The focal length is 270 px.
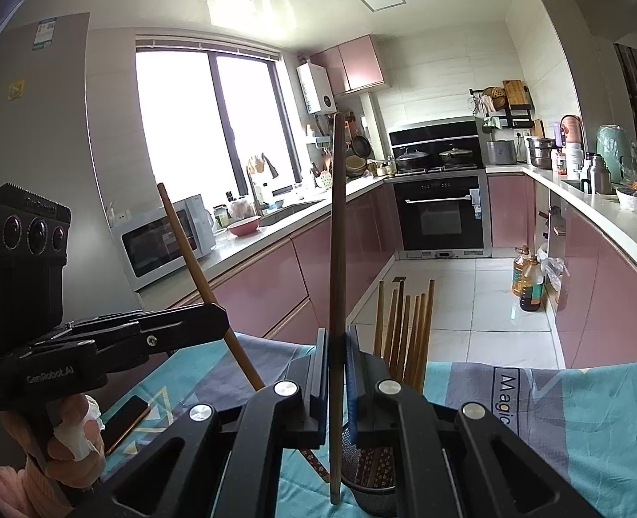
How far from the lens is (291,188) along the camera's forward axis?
7.662 feet

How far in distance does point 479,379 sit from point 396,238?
2.298 m

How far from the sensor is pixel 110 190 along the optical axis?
1026mm

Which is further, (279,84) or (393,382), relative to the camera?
(279,84)

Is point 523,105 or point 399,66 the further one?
point 399,66

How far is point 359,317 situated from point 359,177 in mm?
1500

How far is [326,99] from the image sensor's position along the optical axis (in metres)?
2.381

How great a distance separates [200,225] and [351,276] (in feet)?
3.631

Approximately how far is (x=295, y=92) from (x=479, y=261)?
7.552 ft

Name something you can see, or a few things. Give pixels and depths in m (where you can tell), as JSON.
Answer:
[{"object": "dark mesh utensil holder", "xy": [372, 481]}, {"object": "phone", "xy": [125, 419], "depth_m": 0.362}]

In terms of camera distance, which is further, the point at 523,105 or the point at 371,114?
the point at 371,114

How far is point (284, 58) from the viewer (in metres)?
2.101

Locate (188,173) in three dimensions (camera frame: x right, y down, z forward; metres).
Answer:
(-0.843, -0.554, 1.556)

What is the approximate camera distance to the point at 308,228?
1.404 m

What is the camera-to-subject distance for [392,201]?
2.374 meters

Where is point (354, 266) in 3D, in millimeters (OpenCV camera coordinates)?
(248, 52, 1888)

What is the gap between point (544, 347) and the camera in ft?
3.384

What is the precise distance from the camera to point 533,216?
160.9 cm
